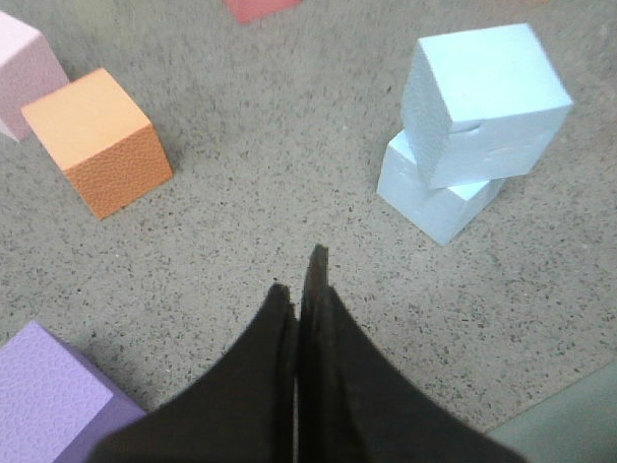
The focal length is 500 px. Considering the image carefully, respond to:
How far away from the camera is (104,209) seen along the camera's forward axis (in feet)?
1.111

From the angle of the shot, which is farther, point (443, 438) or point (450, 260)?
point (450, 260)

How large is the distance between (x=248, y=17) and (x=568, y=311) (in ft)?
1.127

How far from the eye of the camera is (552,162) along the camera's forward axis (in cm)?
36.8

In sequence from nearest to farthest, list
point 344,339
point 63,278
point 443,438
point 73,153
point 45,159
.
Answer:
point 443,438 → point 344,339 → point 73,153 → point 63,278 → point 45,159

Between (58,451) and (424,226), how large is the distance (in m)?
0.239

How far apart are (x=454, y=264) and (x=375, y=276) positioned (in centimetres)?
5.3

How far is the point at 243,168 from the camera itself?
1.204 feet

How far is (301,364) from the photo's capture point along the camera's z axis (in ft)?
0.372

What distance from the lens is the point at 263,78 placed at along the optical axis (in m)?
0.410

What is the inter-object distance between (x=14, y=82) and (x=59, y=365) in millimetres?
218

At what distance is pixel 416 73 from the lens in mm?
272

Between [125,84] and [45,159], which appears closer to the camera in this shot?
[45,159]

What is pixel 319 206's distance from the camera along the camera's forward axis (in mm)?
351

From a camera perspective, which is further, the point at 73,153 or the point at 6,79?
the point at 6,79

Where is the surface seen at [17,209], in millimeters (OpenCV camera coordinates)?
(-203, -15, 350)

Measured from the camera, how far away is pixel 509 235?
0.340 m

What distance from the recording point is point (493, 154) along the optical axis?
0.874 ft

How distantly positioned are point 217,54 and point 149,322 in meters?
0.238

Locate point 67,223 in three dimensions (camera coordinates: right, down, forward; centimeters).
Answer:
(-16.5, -0.5, 34.5)

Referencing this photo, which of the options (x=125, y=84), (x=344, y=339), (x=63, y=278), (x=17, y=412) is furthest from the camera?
(x=125, y=84)

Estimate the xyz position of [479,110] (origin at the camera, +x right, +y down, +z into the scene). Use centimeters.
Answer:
(8.2, -5.8, 23.8)

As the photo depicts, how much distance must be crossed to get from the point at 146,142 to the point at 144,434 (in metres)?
0.283
